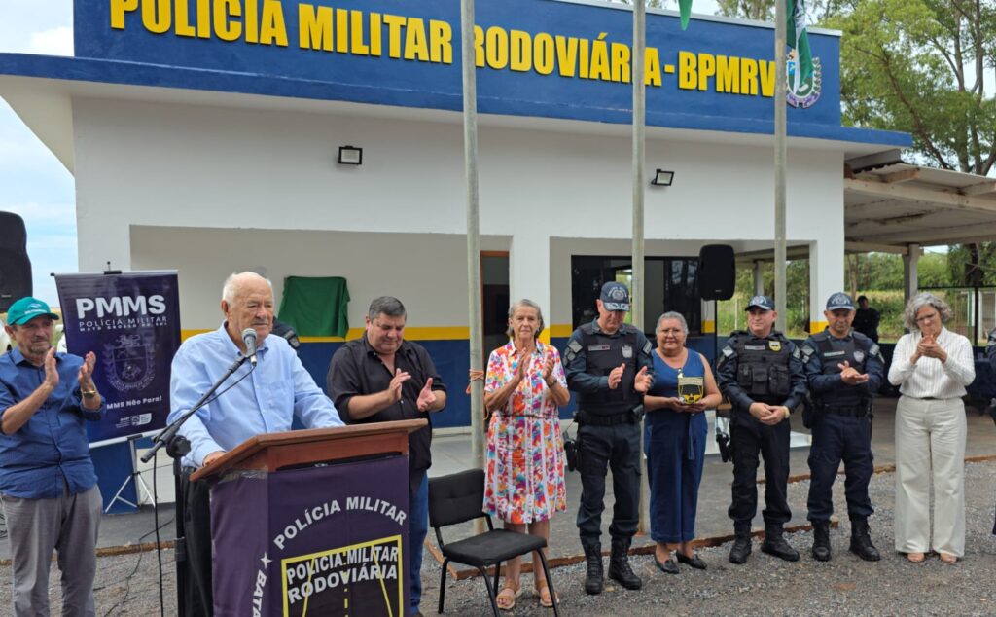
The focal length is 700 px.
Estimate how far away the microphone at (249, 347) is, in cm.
263.5
